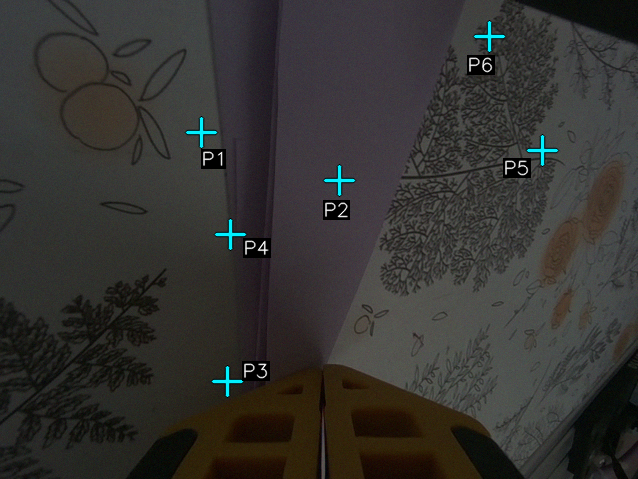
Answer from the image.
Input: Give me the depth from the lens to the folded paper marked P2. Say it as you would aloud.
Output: nine centimetres
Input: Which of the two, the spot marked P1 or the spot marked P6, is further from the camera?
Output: the spot marked P6
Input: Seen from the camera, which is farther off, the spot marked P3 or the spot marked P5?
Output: the spot marked P5
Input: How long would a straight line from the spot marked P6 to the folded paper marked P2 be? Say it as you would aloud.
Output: six centimetres
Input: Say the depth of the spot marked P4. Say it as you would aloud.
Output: eight centimetres
